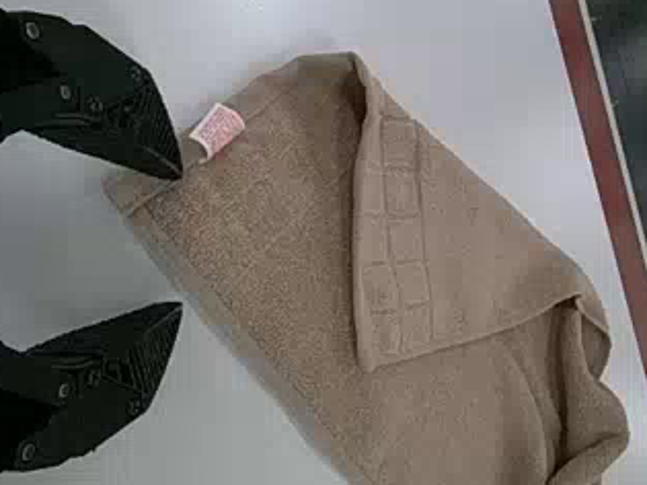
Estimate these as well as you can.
Along the camera's viewing axis, the spot at pixel (619,70) is one hundred eight inches out.
The distance of the spot at pixel (541,118) from the spot at pixel (619,70) is about one hundred nineteen inches.
The spot at pixel (541,118) appears at a camera distance of seventeen inches.
